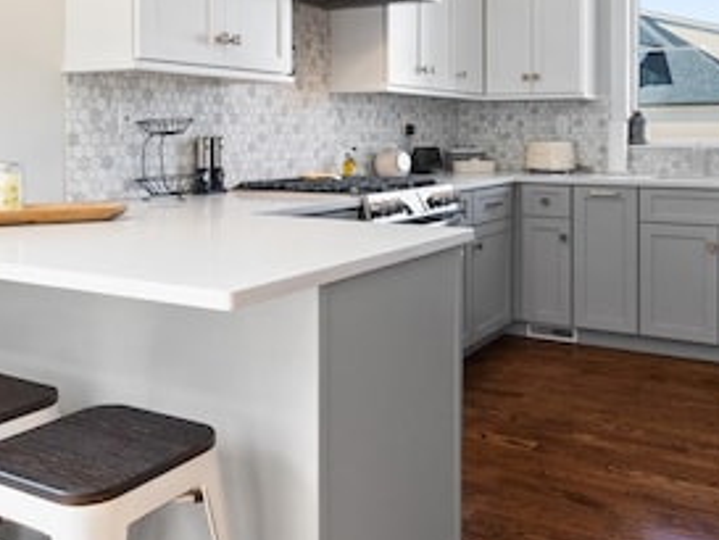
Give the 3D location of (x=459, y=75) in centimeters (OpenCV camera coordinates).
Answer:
(58, -114, 464)

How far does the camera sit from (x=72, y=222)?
2.21 m

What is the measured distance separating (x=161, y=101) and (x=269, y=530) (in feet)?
6.53

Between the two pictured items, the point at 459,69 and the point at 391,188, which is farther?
the point at 459,69

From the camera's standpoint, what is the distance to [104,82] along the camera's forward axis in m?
2.86

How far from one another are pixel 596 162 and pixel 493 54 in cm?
92

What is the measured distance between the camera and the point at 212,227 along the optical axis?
2114 millimetres

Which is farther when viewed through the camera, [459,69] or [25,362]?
[459,69]

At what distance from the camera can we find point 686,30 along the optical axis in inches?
186

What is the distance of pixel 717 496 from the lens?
268 cm

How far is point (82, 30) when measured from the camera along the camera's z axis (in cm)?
262

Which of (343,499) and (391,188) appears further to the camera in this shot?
(391,188)

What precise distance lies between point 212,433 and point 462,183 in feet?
9.38

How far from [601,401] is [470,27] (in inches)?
91.5

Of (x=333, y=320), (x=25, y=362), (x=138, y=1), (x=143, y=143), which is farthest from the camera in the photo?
(x=143, y=143)

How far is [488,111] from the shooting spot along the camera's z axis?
5.30 meters

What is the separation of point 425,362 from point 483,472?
1.11 meters

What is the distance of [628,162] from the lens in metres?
4.88

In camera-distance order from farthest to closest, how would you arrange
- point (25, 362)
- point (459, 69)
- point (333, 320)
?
point (459, 69)
point (25, 362)
point (333, 320)

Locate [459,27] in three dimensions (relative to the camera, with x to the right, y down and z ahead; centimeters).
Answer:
(58, -141, 459)

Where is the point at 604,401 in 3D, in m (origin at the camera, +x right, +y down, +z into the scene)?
(1.06, 0.55, 3.60)

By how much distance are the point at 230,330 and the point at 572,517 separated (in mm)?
1426

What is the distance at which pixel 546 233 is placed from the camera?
450 centimetres
